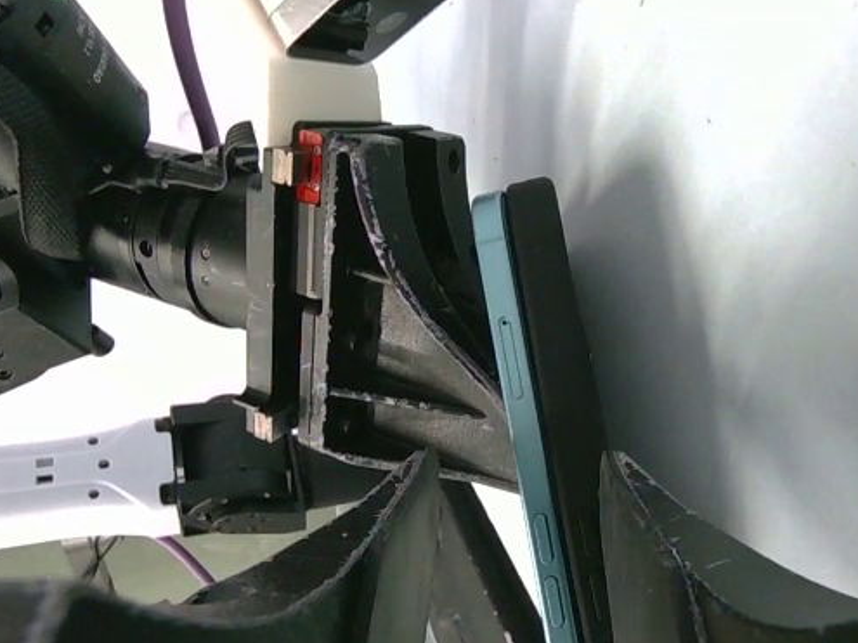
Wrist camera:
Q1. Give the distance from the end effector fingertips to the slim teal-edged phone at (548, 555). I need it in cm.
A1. Around 2.5 cm, I'd say.

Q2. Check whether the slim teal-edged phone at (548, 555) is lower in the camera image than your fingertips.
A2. Yes.

